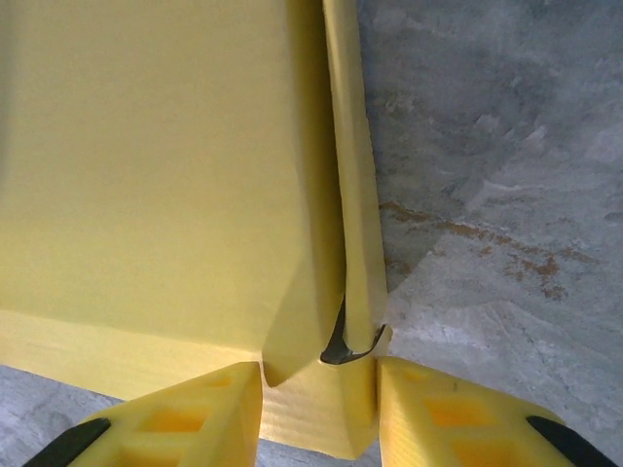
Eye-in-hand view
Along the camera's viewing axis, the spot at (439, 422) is 7 cm out.
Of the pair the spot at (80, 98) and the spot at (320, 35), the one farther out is the spot at (80, 98).
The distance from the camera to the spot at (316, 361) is 9 cm.
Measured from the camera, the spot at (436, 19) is 9 cm away.
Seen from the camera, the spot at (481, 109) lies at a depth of 9 cm.
